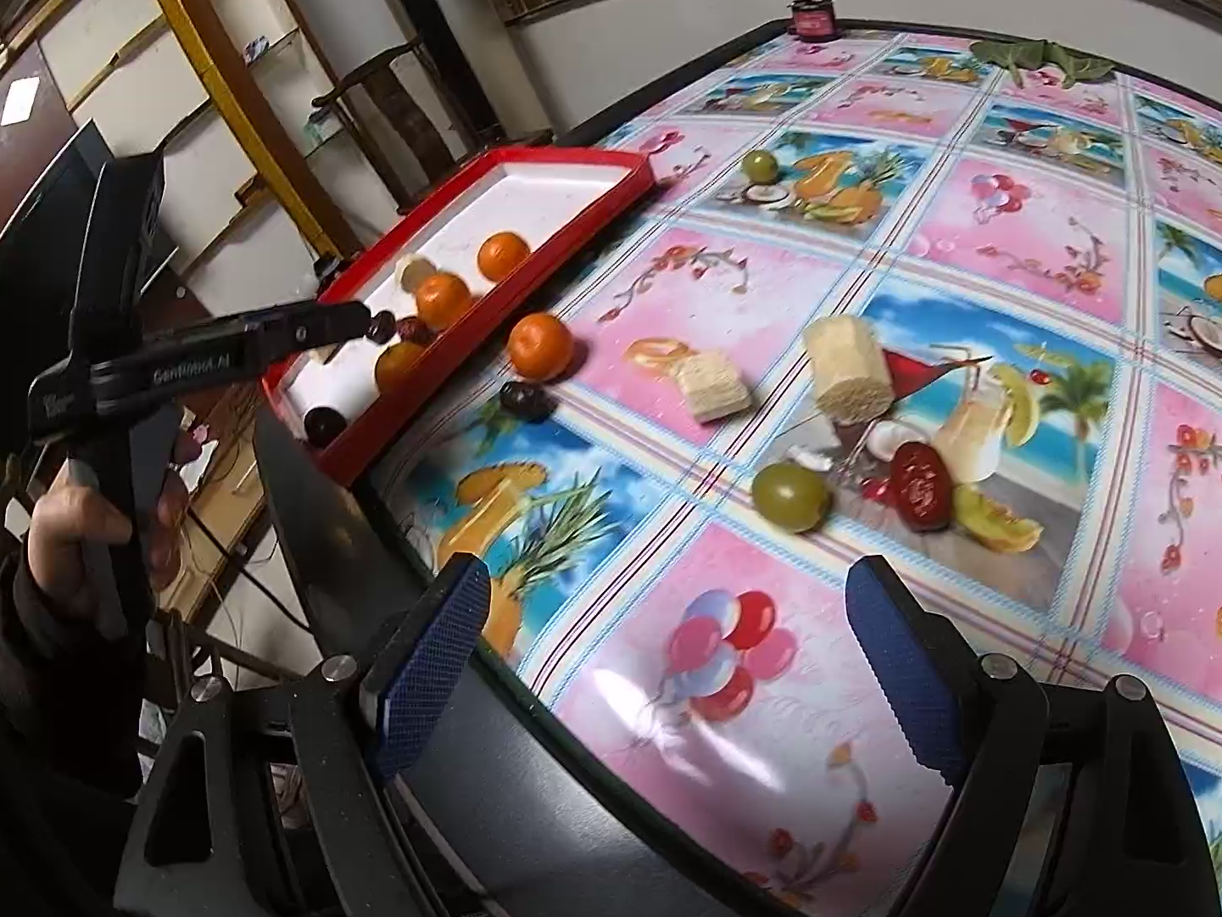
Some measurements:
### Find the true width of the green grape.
Roughly 30 mm.

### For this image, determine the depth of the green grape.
It's roughly 167 mm from the lens.

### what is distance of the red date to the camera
156 mm.

